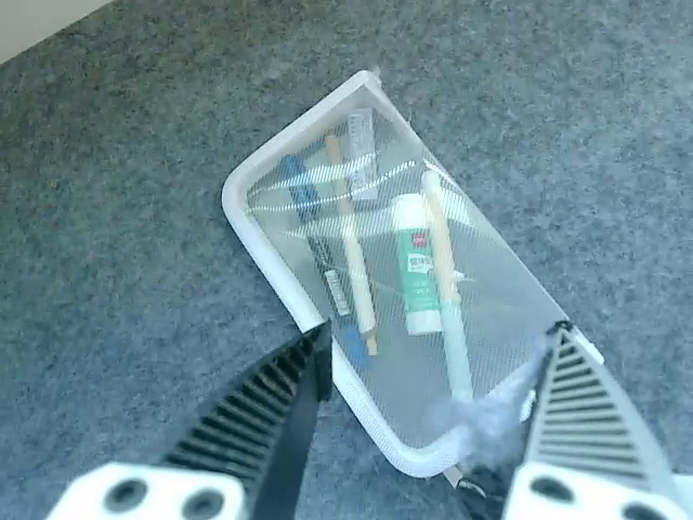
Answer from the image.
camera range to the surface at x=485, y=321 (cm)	27.8
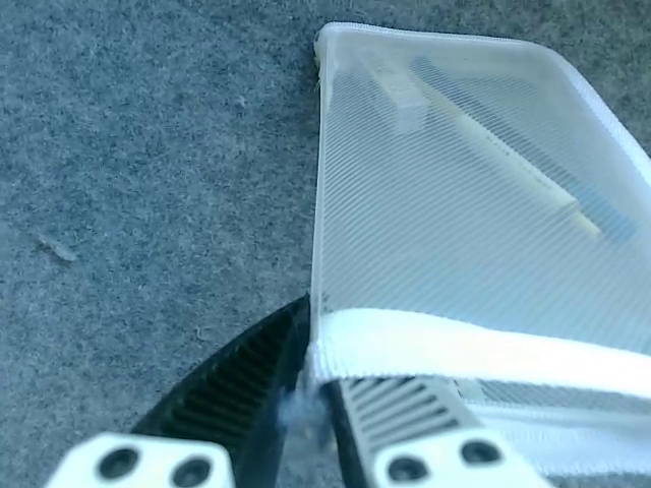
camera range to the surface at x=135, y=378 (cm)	25.9
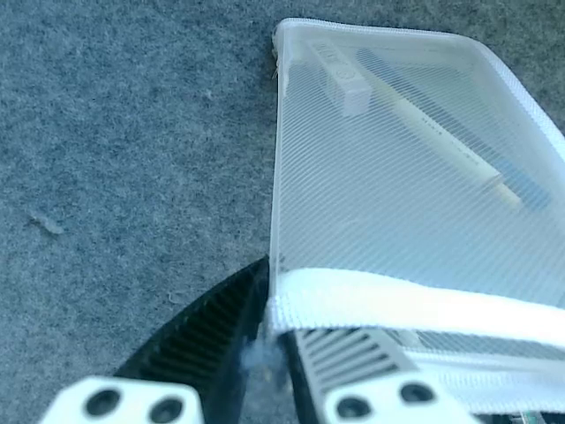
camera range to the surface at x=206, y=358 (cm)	8.9
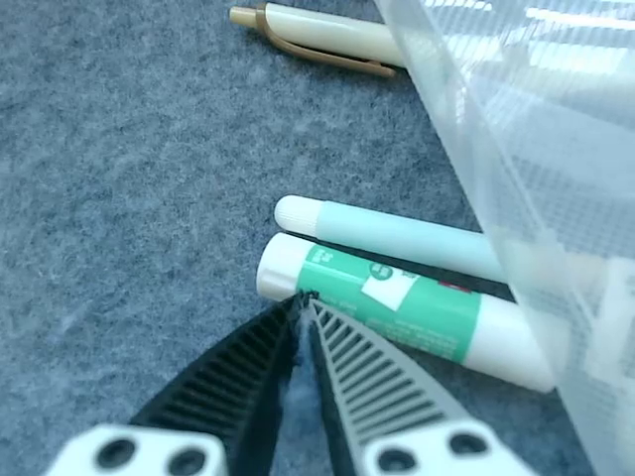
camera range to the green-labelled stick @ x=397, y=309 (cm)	11.3
